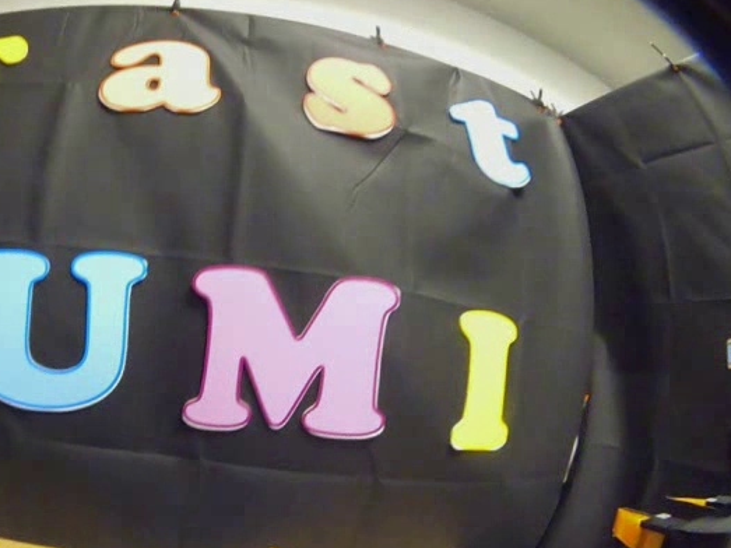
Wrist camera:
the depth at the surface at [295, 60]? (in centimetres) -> roughly 89.3cm
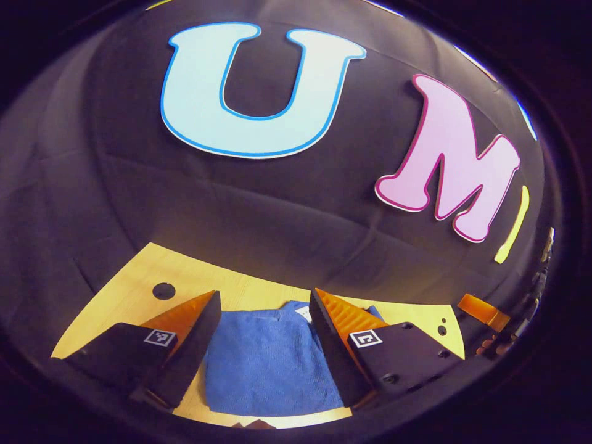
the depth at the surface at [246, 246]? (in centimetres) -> roughly 41.9cm
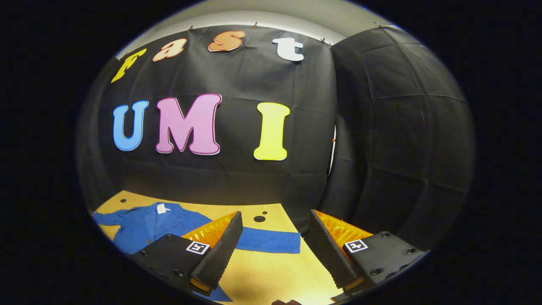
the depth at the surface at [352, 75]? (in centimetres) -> roughly 59.4cm
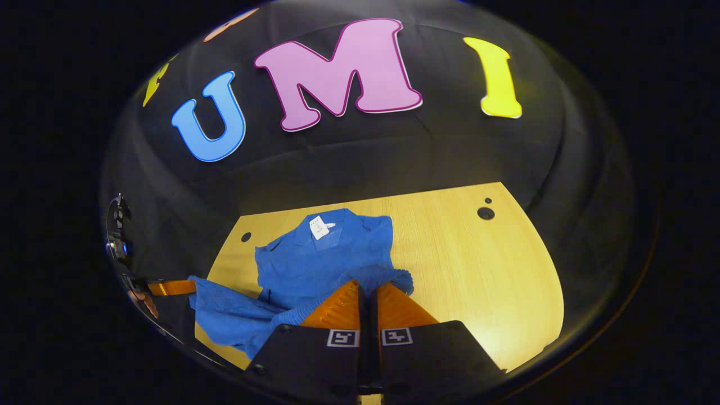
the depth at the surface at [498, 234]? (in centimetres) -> roughly 37.6cm
